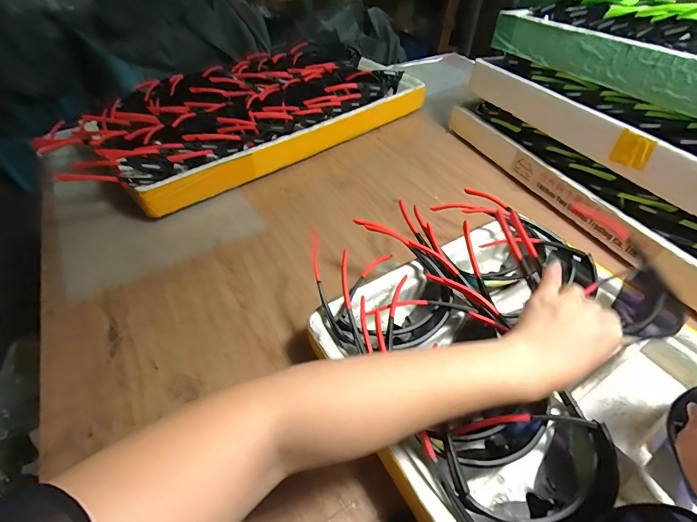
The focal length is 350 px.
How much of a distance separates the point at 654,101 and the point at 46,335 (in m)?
0.841

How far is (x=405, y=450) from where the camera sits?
0.314 m

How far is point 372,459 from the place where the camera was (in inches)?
13.97

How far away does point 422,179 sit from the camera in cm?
69.1

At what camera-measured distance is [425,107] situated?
0.912 m

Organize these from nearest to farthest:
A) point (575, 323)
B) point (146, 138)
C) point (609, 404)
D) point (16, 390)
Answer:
point (575, 323), point (609, 404), point (146, 138), point (16, 390)

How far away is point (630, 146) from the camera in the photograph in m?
0.499

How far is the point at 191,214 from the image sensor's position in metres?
0.605

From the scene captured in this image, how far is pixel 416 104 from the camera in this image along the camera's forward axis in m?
0.890

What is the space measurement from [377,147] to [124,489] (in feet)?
2.247

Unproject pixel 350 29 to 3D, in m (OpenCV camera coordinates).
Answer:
(0.010, -1.311, 1.996)

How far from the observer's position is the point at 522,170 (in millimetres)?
673

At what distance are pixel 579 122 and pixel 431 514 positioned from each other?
0.594 metres

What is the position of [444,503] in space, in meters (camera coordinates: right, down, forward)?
(0.080, 0.201, 0.293)

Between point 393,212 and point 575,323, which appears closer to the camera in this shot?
point 575,323

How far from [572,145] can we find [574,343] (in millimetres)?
450

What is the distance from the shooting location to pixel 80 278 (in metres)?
0.510

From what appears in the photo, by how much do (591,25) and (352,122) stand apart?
0.435 metres

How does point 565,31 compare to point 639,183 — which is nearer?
point 639,183

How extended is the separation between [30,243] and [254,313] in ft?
2.437

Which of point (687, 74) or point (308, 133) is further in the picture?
point (308, 133)

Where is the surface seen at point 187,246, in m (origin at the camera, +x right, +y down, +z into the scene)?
(-0.254, -0.023, 0.558)

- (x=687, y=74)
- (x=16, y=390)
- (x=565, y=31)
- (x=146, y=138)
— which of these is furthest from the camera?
(x=16, y=390)
